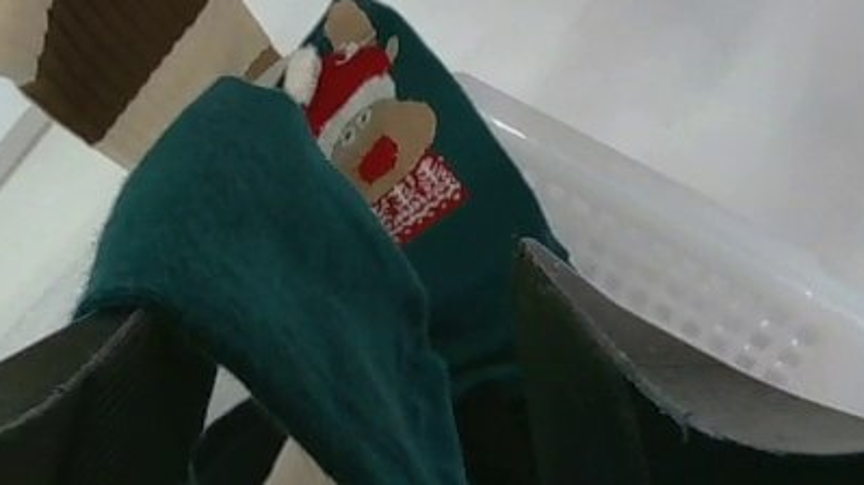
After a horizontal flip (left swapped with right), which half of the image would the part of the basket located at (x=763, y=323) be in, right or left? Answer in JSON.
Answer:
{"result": "left"}
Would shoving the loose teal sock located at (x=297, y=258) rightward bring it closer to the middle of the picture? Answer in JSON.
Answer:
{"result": "yes"}
